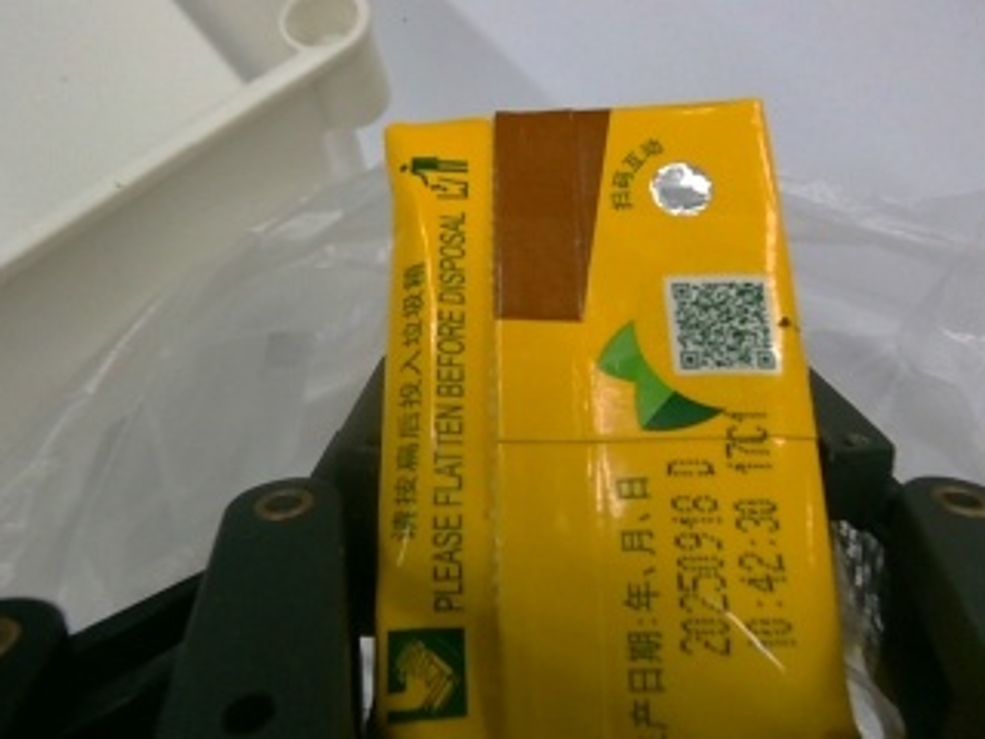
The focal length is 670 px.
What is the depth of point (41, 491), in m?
0.14
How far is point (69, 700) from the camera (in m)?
0.06
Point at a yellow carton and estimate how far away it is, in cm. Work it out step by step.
Position in the image: (604, 608)
Opposite edges: (385, 428), (809, 418)
Size in the image = sqrt((809 - 385)**2 + (428 - 418)**2) = 424 px
Actual size ~ 4.6 cm
Depth = focal length * actual size / size in the image = 670 * 4.6 / 424 = 7.3 cm
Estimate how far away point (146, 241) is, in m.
0.14
